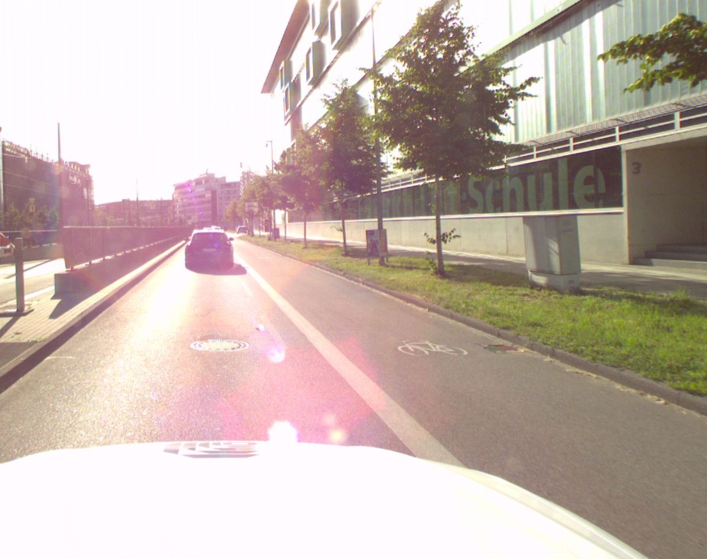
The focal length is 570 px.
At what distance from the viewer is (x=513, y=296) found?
435 inches

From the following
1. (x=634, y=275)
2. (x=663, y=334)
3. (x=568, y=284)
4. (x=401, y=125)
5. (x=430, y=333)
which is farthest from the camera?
(x=401, y=125)

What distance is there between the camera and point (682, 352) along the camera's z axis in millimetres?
6765

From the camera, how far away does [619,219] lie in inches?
675

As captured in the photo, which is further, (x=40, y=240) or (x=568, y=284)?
(x=40, y=240)

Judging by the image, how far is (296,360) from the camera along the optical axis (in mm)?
6642

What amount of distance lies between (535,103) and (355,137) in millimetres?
6694

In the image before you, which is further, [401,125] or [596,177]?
[596,177]

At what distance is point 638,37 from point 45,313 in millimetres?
8539

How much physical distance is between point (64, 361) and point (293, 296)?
6.54m

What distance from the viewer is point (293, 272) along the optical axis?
1820cm

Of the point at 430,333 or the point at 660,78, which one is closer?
the point at 660,78

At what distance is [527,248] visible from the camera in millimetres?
12774

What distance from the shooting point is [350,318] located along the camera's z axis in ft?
31.4

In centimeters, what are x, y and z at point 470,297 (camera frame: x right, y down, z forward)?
(188, 28, 1103)

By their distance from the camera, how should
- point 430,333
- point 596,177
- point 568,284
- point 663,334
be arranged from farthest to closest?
point 596,177
point 568,284
point 430,333
point 663,334

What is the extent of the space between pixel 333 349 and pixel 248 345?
1049 millimetres

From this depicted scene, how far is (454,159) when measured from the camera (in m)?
14.0

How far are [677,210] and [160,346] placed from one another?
14462 millimetres

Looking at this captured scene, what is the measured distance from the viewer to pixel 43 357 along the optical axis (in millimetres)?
6186

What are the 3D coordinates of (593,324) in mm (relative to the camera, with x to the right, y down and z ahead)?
(2823, 503, 8255)

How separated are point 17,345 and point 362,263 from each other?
1377 cm

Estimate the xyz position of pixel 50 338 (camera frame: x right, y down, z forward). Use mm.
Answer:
(-3823, 792, 6623)
